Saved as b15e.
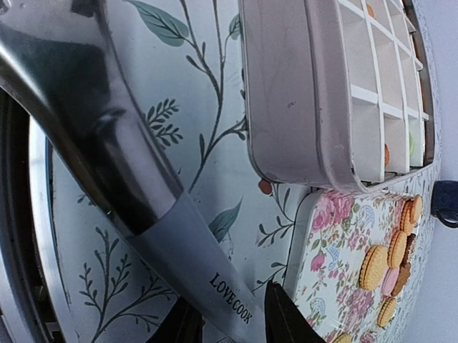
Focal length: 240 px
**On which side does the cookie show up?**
Right

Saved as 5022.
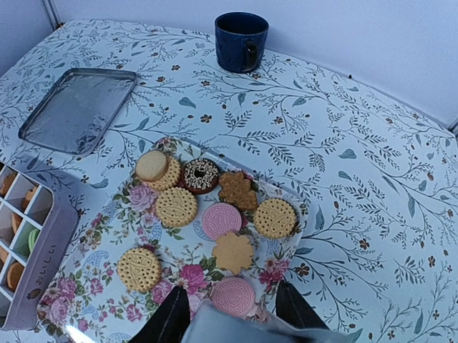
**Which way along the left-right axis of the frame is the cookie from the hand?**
Left

